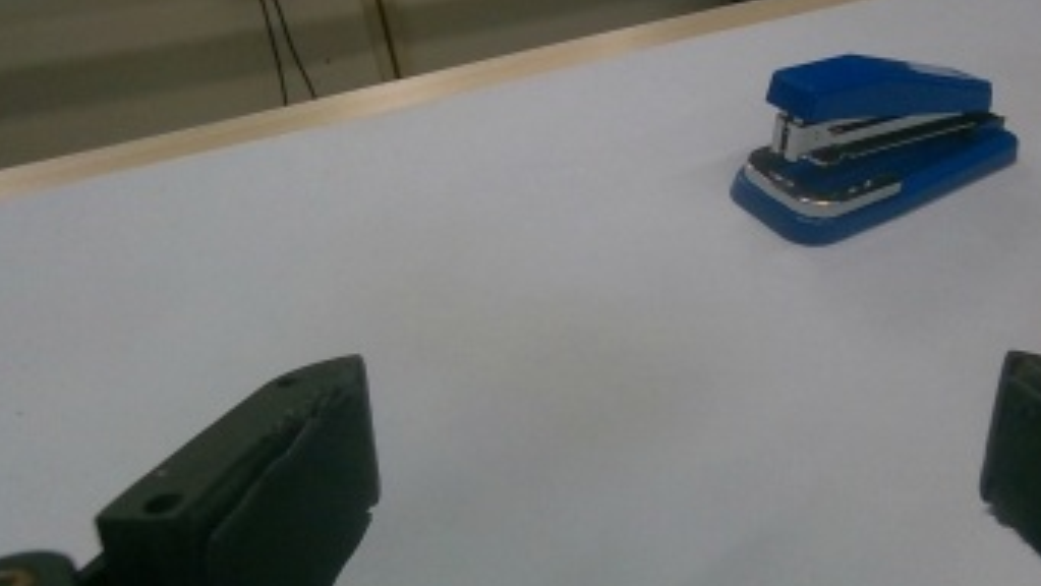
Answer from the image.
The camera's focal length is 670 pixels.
What would the blue stapler near (x=886, y=132) measure tip to tip?
A) 0.03 metres
B) 0.25 metres
C) 0.06 metres
D) 0.12 metres
D
How wide should I open the fingers to get around the blue stapler near (x=886, y=132)?
A) 0.07 metres
B) 0.10 metres
C) 0.04 metres
D) 0.16 metres
A
